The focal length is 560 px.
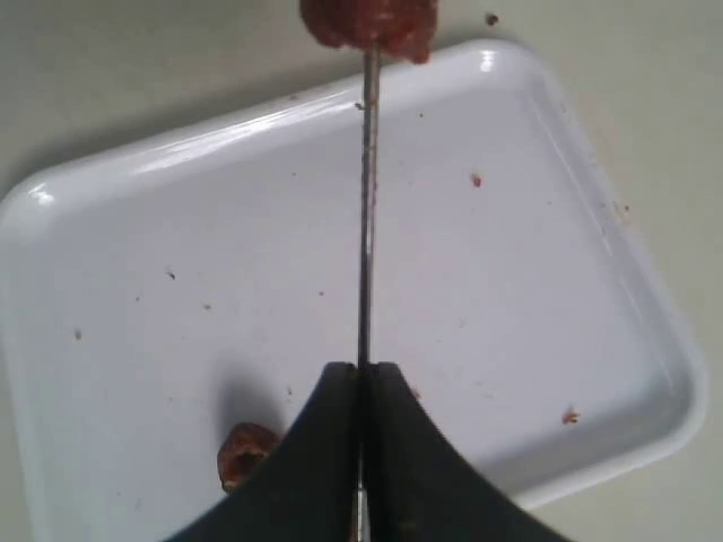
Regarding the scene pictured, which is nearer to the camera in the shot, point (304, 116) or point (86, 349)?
point (86, 349)

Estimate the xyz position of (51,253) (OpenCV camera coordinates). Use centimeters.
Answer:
(-13.5, 0.2, 24.5)

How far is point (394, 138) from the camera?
10.15 inches

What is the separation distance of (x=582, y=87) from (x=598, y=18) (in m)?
0.040

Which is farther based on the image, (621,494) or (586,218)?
(586,218)

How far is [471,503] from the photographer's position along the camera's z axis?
69 millimetres

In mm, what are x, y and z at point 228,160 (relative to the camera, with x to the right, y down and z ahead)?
(-60, -41, 256)

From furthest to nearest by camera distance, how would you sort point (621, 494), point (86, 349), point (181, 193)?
point (181, 193)
point (86, 349)
point (621, 494)

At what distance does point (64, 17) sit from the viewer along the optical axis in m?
0.285

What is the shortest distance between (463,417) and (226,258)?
0.391 ft

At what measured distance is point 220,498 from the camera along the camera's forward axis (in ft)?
0.702

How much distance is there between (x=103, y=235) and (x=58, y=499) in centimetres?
10.7

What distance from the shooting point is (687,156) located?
25.2 centimetres

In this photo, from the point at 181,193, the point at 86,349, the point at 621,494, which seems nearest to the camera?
the point at 621,494

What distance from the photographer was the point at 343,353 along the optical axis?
229mm

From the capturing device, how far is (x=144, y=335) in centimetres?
23.3

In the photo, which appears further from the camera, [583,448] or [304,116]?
[304,116]

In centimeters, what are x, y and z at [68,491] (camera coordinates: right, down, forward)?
(-11.2, 9.3, 21.5)

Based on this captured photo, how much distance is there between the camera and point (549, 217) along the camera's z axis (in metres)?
0.245

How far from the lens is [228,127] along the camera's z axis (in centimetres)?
25.6

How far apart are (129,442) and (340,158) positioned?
147 mm

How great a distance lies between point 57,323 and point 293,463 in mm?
197

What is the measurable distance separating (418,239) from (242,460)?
113mm
